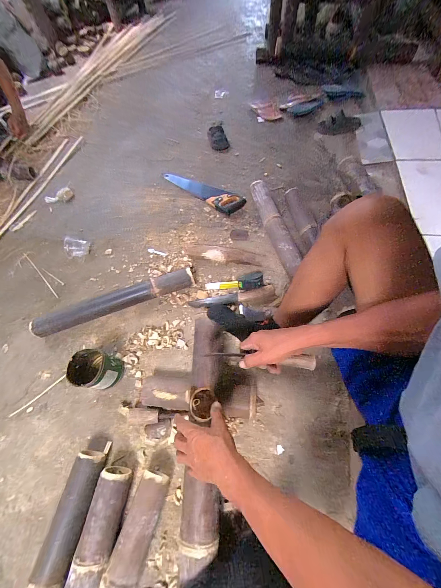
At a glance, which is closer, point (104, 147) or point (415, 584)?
point (415, 584)

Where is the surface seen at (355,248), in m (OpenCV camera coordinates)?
(0.260, -0.087, 0.442)

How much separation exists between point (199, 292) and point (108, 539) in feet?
2.088

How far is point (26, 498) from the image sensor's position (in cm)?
56.8

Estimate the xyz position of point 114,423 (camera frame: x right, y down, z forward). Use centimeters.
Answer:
(-29.5, 35.9, 63.3)

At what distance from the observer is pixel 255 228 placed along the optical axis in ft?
2.979

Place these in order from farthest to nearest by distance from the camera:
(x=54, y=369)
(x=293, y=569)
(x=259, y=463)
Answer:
(x=54, y=369) → (x=259, y=463) → (x=293, y=569)

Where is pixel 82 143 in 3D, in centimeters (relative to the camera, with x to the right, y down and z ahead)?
(-71.5, -78.0, 118.1)

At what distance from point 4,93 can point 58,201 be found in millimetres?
650

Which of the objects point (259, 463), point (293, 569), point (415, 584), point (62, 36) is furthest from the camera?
point (62, 36)

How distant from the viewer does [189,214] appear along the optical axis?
97.2 centimetres

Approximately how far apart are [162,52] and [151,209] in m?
0.999

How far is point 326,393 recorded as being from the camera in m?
0.625

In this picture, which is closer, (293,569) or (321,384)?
(293,569)

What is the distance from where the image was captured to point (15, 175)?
3.620 ft

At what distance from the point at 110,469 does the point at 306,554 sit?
50.1 centimetres

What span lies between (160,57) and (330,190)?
1.242m

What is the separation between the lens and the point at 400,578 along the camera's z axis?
8.13 inches

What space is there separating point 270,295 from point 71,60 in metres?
1.972

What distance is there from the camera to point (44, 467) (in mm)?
594

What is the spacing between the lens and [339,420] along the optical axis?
58.7 centimetres

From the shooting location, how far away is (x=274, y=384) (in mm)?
654

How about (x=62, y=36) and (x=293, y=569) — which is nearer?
(x=293, y=569)
